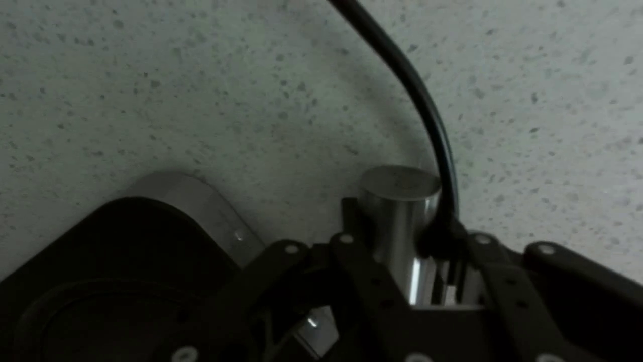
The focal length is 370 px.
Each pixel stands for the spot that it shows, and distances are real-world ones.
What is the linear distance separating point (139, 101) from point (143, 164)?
3.1 centimetres

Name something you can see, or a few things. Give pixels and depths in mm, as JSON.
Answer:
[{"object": "silver cylinder", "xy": [400, 196], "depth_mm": 142}]

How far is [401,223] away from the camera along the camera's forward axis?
0.143 metres

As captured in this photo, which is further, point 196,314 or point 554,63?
point 554,63

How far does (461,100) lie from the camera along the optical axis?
15.3 cm

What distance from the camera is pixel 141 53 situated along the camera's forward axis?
0.514 feet

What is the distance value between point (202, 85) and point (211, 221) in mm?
59

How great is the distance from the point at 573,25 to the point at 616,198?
80 millimetres

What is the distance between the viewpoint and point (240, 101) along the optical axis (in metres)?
0.161

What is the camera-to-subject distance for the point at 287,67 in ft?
0.505

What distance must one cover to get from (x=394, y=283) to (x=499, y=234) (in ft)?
0.344

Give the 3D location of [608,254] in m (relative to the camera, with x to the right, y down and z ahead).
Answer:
(0.136, 0.035, 0.176)

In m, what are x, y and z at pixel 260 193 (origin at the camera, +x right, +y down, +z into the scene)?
(-0.031, 0.006, 0.179)

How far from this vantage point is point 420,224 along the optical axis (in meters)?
0.145

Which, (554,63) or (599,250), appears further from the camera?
(599,250)

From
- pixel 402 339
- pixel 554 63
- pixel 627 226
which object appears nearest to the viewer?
pixel 402 339

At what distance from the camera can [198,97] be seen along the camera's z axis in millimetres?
163

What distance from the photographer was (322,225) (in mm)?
184
